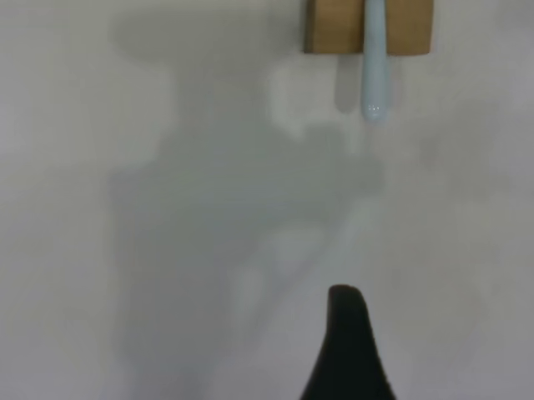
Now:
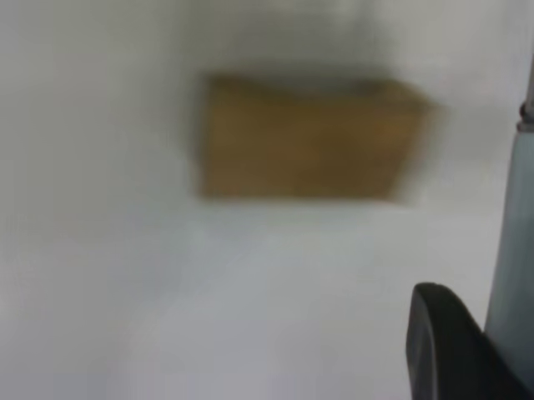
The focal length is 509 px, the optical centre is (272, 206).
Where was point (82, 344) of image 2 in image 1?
[242, 207]
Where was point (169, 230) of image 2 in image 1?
[298, 119]
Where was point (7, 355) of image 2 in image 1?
[197, 213]
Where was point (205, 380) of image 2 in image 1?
[321, 246]
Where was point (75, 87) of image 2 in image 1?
[251, 25]
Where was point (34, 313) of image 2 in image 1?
[216, 180]
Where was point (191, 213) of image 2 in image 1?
[311, 107]
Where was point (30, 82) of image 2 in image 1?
[228, 23]
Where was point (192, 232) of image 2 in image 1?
[311, 121]
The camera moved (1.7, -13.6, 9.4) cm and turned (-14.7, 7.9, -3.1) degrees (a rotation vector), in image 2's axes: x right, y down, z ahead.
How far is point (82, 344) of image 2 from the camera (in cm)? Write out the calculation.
Match in image 1: (242, 207)
Lens distortion: small
With the camera's turn undone = (242, 207) rotated by (14.7, -7.9, 3.1) degrees = (172, 68)
Parallax in y = 68 - 344 = -276 px
Pixels from centre = 68 - 206 = -138 px
Depth = (focal length * move down - pixels from centre * move ahead) / parallax = (509 * (-13.6) - (-138) * 9.4) / (-276) = (-6922.4 - (-1297.2)) / (-276) = -5625.2 / (-276) = 20.4 cm
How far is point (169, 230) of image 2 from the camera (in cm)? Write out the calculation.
Match in image 1: (298, 119)
Lens distortion: small
With the camera's turn undone = (298, 119) rotated by (14.7, -7.9, 3.1) degrees = (235, -26)
Parallax in y = -26 - 230 = -256 px
Pixels from centre = -26 - 206 = -232 px
Depth = (focal length * move down - pixels from centre * move ahead) / parallax = (509 * (-13.6) - (-232) * 9.4) / (-256) = (-6922.4 - (-2180.8)) / (-256) = -4741.6 / (-256) = 18.5 cm
